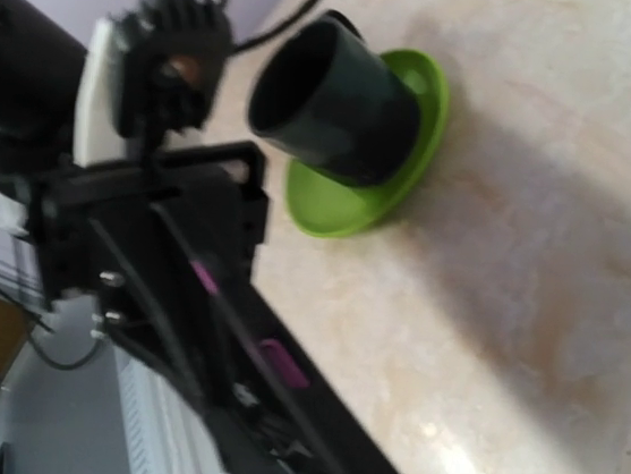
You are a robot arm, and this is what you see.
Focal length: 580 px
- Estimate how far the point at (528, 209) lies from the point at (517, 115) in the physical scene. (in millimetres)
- Approximately 65 millimetres
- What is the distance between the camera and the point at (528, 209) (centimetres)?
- Approximately 29.2 centimetres
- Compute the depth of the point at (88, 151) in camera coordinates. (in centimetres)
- Approximately 21.3 centimetres
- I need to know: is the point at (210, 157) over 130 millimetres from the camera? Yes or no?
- Yes
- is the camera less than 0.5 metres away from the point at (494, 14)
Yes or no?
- Yes
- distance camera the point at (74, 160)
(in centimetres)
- Approximately 25.0 centimetres
